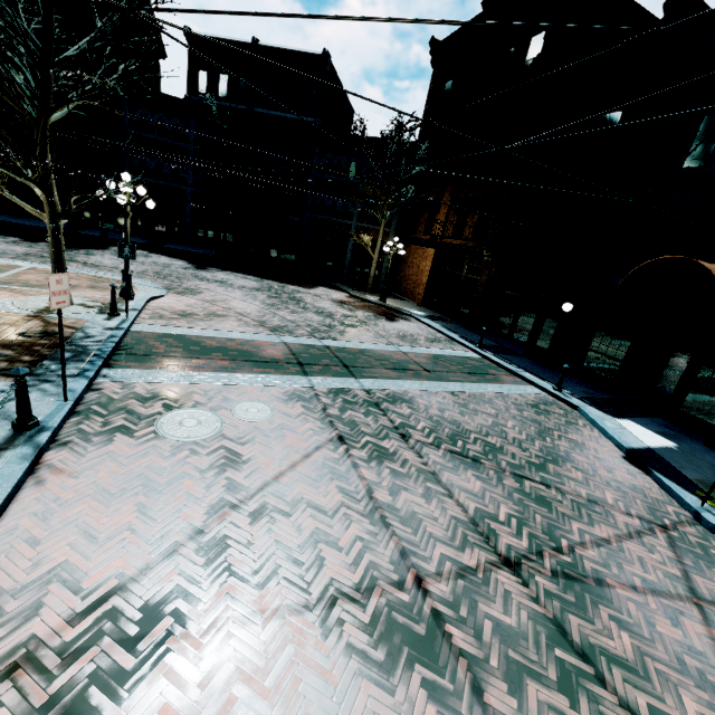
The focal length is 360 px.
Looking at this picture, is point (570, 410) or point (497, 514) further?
point (570, 410)

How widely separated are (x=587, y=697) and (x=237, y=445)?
16.2ft

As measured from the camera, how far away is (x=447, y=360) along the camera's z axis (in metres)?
12.6

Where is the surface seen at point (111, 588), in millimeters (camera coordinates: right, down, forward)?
(-2264, 2120, 3285)

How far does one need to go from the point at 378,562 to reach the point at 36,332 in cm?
866

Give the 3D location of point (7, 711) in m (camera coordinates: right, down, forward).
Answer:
(-2.37, 2.39, 2.41)

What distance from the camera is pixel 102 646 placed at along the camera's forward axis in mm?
2857

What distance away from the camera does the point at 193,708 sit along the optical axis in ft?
8.58

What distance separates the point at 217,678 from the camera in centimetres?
281

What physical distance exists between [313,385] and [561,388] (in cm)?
800

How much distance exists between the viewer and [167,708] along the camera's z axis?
8.47ft

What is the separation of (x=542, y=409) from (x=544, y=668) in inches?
295

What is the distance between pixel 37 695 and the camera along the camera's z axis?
252 centimetres

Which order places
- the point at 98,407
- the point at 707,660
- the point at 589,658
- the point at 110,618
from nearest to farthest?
1. the point at 110,618
2. the point at 589,658
3. the point at 707,660
4. the point at 98,407

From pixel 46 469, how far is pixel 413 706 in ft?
15.8

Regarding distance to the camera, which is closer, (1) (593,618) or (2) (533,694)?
(2) (533,694)

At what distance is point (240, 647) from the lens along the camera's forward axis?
3.04 metres

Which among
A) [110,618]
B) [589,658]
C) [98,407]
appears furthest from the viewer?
[98,407]

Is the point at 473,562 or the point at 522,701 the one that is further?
the point at 473,562

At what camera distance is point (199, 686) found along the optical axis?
108 inches

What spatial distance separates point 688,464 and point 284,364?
967cm

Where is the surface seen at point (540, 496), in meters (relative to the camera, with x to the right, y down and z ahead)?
(3.06, 2.33, 5.99)

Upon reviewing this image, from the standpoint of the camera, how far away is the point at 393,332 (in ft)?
49.1
